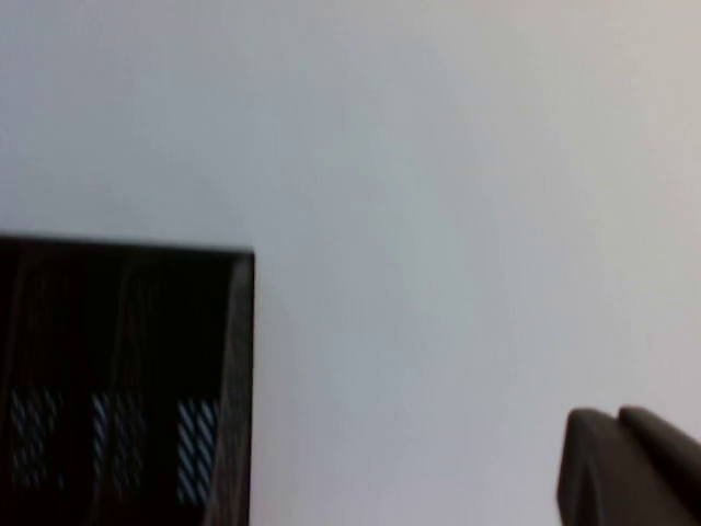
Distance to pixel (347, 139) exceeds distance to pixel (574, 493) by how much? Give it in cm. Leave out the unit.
46.6

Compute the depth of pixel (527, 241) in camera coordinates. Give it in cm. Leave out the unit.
58.7

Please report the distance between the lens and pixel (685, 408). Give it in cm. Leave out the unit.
60.1

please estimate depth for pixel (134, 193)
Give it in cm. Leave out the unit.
57.5

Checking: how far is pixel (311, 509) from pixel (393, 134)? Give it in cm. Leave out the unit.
34.8

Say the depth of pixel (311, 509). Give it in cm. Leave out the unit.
61.6

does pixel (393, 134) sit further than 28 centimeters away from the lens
yes

